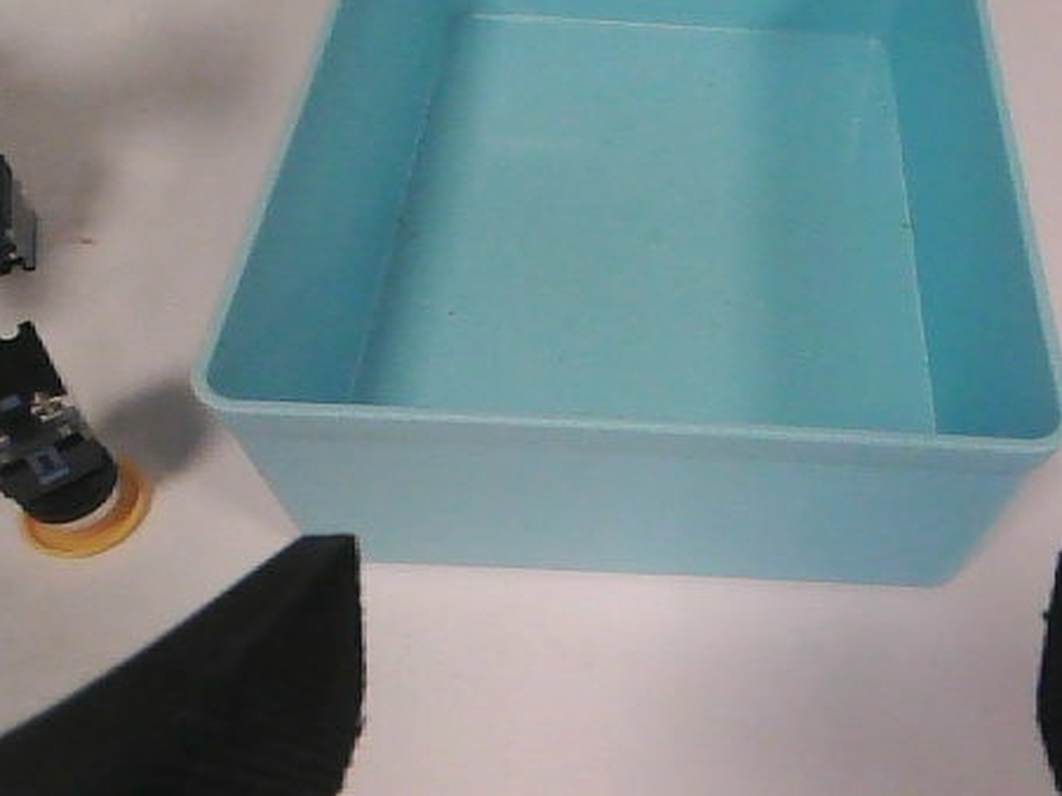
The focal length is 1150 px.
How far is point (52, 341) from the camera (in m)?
0.436
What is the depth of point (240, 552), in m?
0.388
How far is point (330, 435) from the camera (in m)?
0.315
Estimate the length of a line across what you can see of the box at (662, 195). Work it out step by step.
Actual size ≈ 23.6 cm
Edges: (276, 177), (1024, 213)
Apparent size = √((1024 − 276)² + (213 − 177)²) = 749 px
